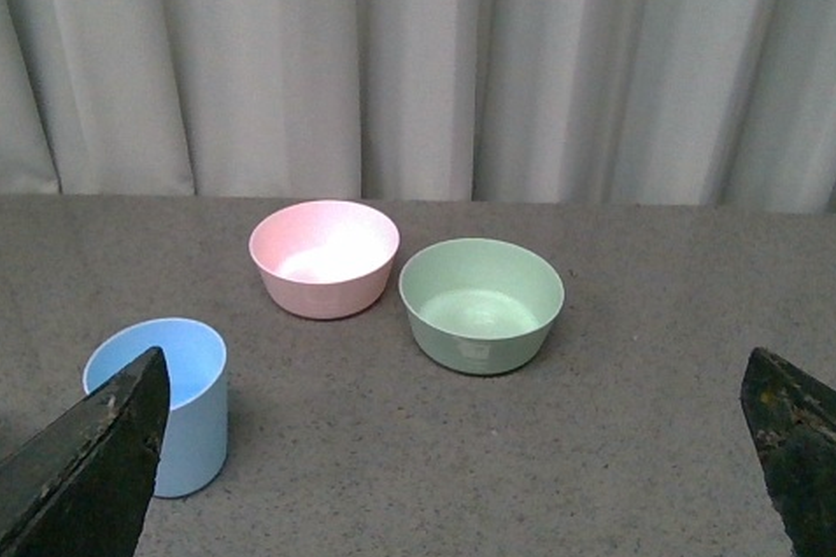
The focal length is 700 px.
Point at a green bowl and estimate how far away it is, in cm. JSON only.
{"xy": [482, 298], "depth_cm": 56.5}
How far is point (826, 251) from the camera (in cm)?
63.5
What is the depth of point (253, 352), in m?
0.519
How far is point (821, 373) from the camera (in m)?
0.498
